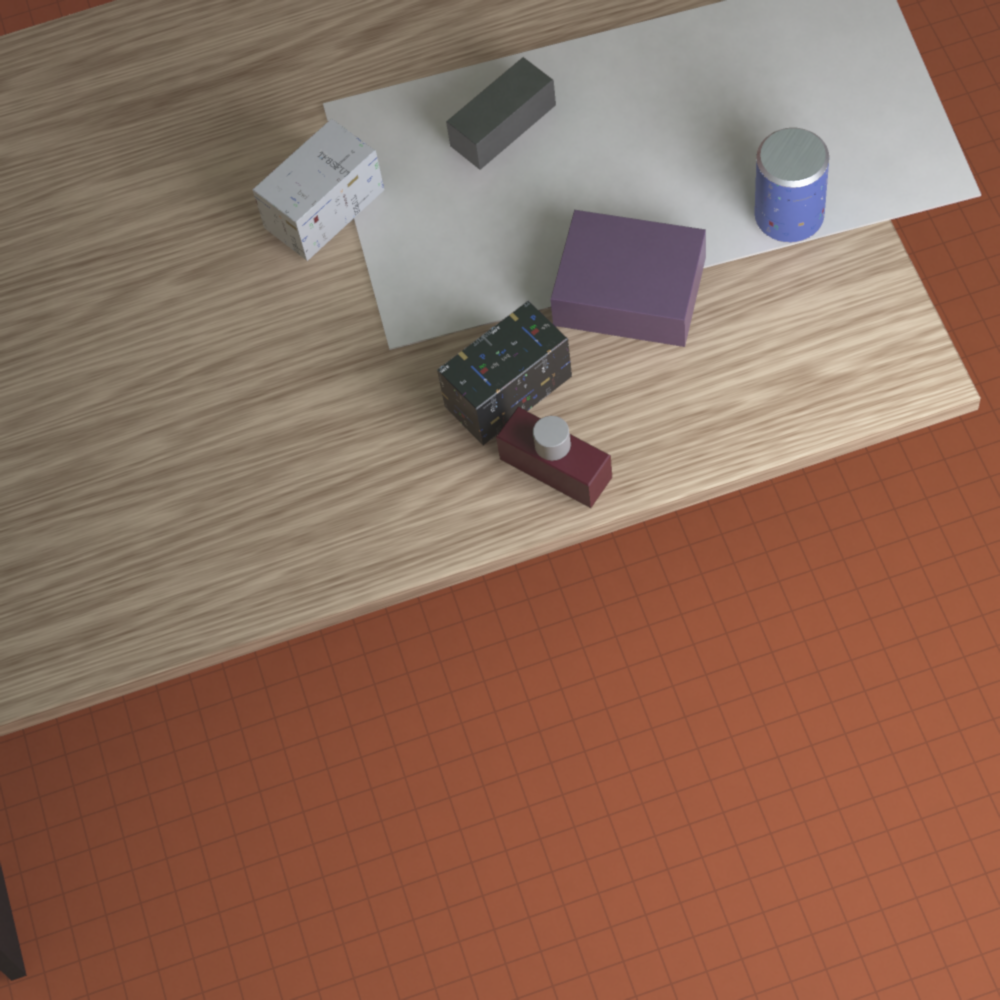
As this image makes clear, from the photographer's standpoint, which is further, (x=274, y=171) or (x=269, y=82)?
(x=269, y=82)

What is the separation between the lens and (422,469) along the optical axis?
2.273 meters

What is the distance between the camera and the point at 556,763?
9.326 feet

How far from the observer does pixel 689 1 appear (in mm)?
2519

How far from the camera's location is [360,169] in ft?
7.764

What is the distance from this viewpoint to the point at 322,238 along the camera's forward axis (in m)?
2.393

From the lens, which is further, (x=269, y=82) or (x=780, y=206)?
(x=269, y=82)

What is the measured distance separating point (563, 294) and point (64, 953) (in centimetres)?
110.4

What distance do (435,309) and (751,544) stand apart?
77.1cm

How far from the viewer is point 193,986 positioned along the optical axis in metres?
2.749

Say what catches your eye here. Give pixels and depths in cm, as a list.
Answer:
- box [629, 278]: 229.0 cm
- can [791, 184]: 226.2 cm

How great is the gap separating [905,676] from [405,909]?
703 millimetres

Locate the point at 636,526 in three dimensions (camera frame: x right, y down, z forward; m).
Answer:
(0.183, 0.036, 2.986)

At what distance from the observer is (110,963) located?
2.771 meters

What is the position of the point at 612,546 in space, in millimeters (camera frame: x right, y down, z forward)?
(150, 62, 2976)

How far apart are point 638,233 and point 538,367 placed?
19.3 centimetres

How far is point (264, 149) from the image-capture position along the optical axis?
2473mm
